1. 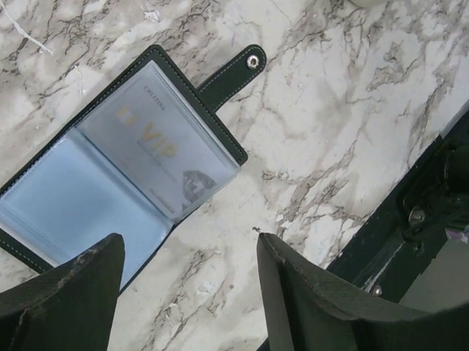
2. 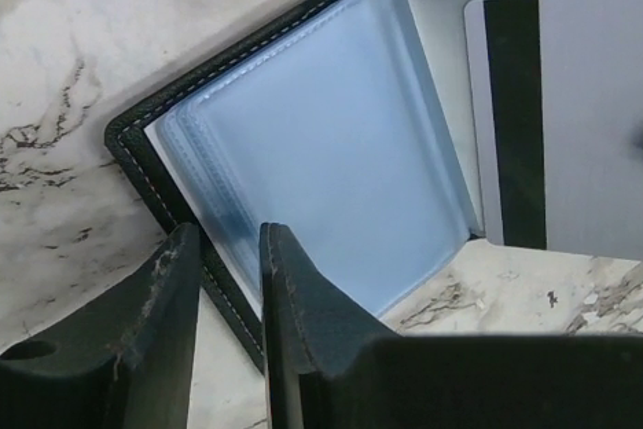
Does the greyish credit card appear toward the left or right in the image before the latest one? Left
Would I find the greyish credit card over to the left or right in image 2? Right
